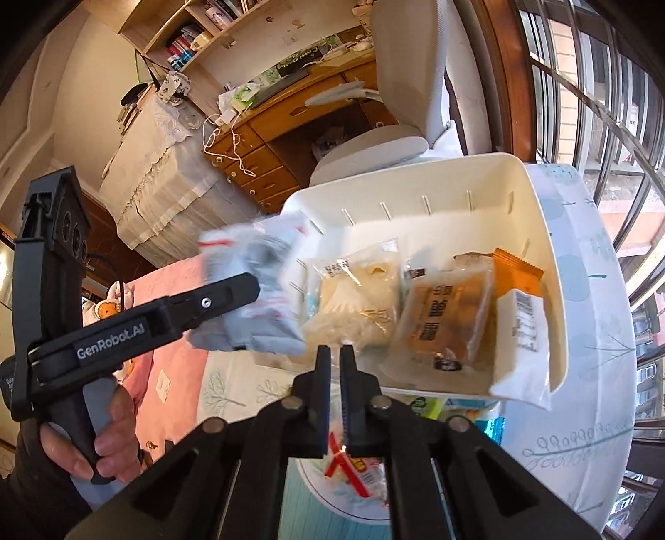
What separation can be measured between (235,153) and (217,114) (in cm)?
36.7

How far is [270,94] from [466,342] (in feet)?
3.948

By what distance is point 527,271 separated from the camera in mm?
155

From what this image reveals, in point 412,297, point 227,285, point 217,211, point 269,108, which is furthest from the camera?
point 217,211

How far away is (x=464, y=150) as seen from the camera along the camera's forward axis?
30.22 inches

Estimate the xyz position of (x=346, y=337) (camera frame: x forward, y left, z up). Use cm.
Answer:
(24.3, -1.3, -5.0)

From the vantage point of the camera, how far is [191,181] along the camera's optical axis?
1173mm

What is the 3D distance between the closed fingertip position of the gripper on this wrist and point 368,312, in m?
0.118

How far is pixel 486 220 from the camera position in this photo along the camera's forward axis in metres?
0.256

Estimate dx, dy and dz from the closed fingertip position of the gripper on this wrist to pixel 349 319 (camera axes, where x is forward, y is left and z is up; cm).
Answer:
(11.8, -1.4, 0.3)

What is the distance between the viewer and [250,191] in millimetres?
1336

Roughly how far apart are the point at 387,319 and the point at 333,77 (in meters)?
0.956

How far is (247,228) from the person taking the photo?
0.553ft

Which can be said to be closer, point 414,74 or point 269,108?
point 414,74

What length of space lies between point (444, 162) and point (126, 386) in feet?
3.637

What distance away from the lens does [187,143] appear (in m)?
1.090

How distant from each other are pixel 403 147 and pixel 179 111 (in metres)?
1.379

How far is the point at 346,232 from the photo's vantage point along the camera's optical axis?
355 mm

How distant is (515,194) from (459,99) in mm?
645

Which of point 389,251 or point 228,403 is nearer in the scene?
point 389,251

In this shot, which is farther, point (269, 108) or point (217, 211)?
point (217, 211)

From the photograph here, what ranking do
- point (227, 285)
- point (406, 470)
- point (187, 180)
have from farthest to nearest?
point (187, 180), point (227, 285), point (406, 470)

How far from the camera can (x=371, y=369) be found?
234 millimetres

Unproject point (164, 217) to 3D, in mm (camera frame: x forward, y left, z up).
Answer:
(1425, 1156, 466)

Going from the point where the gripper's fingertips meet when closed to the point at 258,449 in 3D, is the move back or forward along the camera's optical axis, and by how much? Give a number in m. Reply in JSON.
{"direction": "back", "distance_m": 0.074}

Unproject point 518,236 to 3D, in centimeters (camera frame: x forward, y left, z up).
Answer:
(22.5, -20.6, 5.4)

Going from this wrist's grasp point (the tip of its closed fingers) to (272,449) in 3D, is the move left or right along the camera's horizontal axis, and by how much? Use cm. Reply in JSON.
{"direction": "left", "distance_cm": 1.7}
